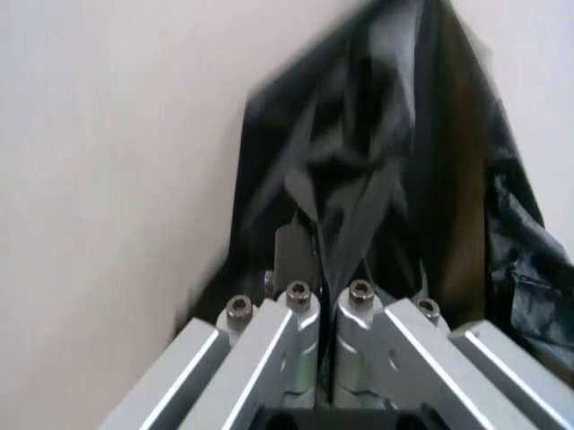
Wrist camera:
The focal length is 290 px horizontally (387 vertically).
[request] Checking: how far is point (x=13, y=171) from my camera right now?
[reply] 27.8 cm
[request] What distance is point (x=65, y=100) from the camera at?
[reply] 26.6 cm
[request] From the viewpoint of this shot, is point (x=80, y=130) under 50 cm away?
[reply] Yes
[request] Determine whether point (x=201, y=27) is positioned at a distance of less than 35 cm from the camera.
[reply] Yes
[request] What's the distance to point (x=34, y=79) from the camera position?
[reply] 25.5 cm
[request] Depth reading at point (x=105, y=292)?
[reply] 34.2 cm
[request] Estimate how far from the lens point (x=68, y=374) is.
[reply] 37.1 cm
